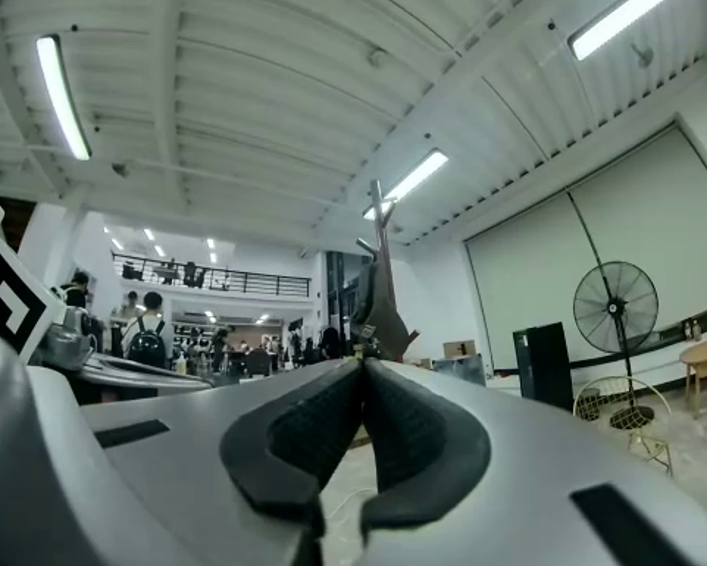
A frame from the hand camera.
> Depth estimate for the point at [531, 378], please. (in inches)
About 74.4 inches.
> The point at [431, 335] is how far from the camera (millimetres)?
About 4175 millimetres.
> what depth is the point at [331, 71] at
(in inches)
About 50.8 inches.
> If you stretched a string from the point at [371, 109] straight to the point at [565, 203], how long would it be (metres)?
About 2.948 metres.
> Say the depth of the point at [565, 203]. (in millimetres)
About 2250 millimetres.
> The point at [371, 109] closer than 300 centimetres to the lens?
Yes.
